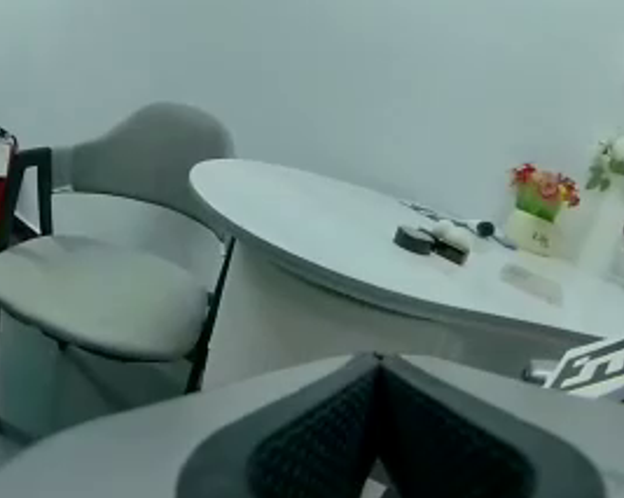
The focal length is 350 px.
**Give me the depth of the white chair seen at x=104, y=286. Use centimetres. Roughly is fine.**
About 69 cm.

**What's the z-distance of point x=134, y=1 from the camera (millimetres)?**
About 995 mm.

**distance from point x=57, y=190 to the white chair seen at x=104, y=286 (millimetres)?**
About 290 mm.

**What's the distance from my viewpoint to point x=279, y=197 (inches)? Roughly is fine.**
About 19 in.

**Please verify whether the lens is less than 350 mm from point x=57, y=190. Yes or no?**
No.

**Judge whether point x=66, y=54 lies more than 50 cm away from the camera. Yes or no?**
Yes.

